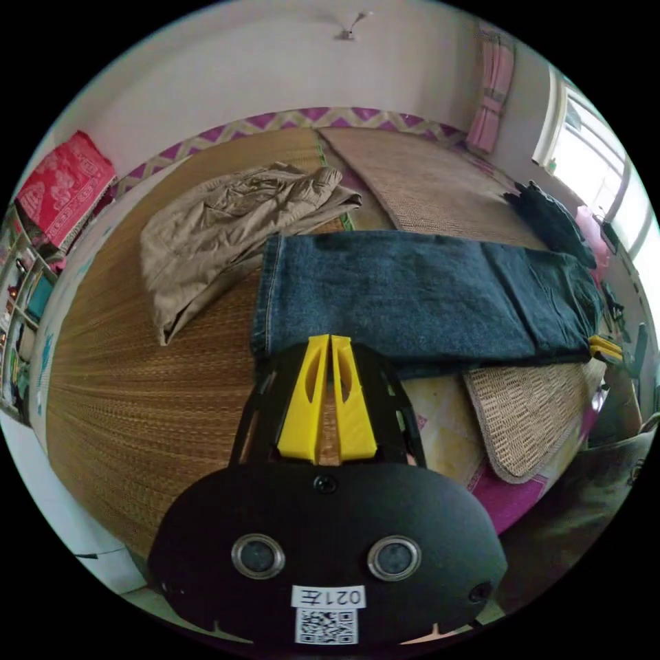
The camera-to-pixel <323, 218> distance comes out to thirty-three centimetres.
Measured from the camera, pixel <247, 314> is twenty-six centimetres away.
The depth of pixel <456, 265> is thirty centimetres.
